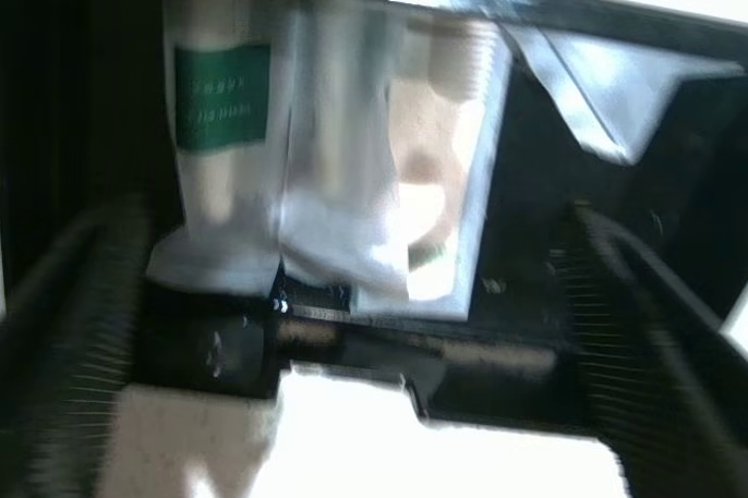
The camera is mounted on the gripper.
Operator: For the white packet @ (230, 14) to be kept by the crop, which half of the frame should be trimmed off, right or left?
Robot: Right.
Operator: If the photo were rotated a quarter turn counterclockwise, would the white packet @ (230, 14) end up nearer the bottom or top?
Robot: Bottom.
